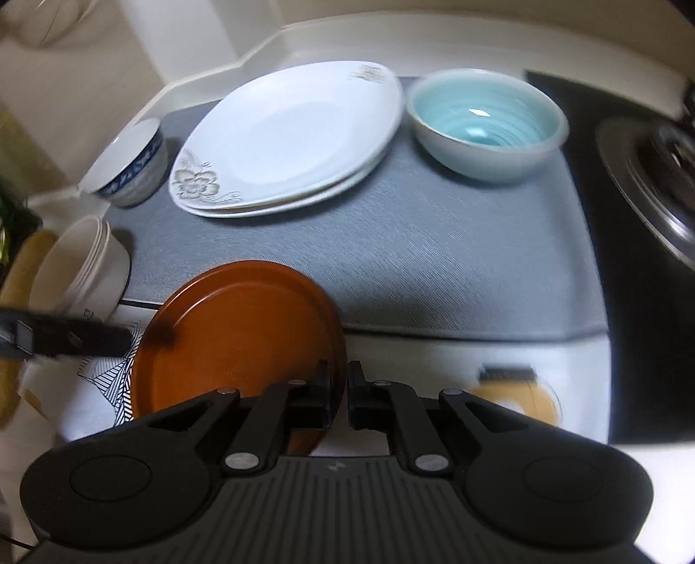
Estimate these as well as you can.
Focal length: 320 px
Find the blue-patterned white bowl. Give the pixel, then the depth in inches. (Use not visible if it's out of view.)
(130, 162), 10.1 inches

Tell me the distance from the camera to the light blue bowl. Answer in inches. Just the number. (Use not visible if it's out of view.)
9.0

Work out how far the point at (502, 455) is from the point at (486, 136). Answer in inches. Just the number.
10.1

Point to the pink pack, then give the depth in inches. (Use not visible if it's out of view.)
not visible

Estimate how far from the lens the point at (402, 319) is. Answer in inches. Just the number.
7.2

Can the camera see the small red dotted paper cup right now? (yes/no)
No

